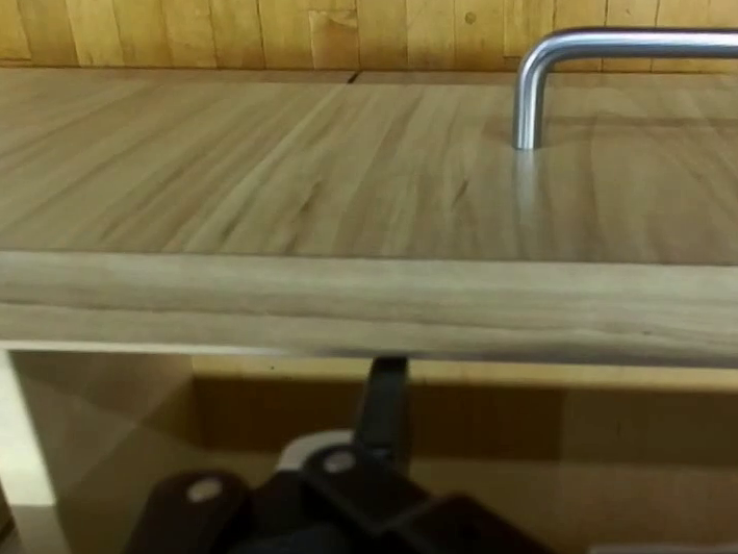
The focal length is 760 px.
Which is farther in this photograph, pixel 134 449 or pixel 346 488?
pixel 134 449

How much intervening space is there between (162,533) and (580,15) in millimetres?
848

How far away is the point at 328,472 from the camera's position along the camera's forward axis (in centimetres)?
11.3

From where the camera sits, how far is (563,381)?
0.267m

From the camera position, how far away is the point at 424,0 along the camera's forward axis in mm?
868

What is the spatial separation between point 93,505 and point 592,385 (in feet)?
0.539

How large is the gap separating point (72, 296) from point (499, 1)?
79.0cm

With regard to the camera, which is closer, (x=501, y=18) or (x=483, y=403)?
(x=483, y=403)

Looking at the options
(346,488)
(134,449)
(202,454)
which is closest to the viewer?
(346,488)

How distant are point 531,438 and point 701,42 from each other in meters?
0.152

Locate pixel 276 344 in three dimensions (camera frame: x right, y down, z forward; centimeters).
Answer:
(-1.8, 1.3, 15.2)

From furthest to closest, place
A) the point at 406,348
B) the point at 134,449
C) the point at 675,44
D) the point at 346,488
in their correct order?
the point at 134,449, the point at 675,44, the point at 406,348, the point at 346,488

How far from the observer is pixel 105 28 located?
0.961 metres

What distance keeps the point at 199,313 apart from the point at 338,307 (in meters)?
0.027

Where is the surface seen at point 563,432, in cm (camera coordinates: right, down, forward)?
(7.2, 5.8, 27.4)

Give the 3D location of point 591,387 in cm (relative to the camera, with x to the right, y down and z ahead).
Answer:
(8.0, 4.0, 26.6)

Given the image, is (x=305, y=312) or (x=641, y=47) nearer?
(x=305, y=312)

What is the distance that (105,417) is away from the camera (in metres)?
0.237

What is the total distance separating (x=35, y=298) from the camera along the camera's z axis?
0.516 ft

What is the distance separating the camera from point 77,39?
3.198 ft

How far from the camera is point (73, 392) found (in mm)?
222

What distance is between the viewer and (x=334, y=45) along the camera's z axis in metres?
0.909
